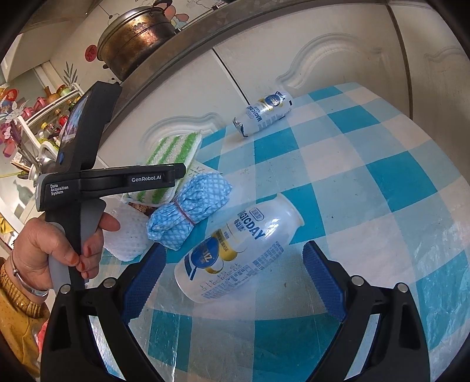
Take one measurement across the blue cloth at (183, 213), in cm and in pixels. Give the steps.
Actual size ≈ 9.5 cm
Opposite edges: (155, 241), (222, 176)
Size in pixels = sqrt((222 - 155)^2 + (241 - 176)^2) = 93 px
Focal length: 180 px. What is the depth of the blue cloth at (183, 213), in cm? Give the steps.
Distance = focal length * actual size / size in pixels = 180 * 9.5 / 93 = 18.4 cm
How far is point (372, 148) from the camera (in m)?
0.139
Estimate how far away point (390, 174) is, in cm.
11.4
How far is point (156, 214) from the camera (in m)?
0.171
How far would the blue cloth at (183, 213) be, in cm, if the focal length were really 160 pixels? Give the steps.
Distance = focal length * actual size / size in pixels = 160 * 9.5 / 93 = 16.3 cm
